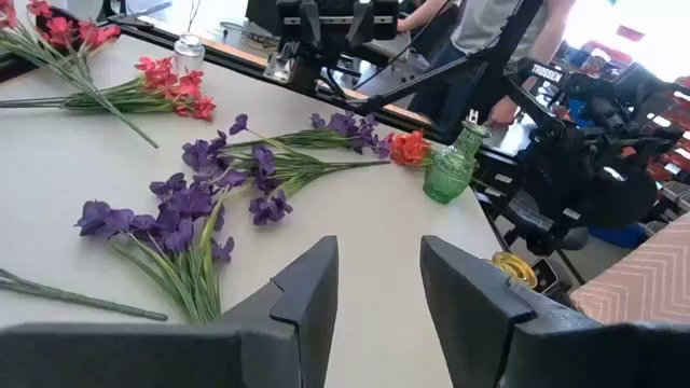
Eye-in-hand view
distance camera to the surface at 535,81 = 0.82 m
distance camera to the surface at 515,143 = 0.93 m
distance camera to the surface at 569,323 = 0.06 m
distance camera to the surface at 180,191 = 0.35 m
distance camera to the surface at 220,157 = 0.44 m
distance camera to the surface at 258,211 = 0.38 m
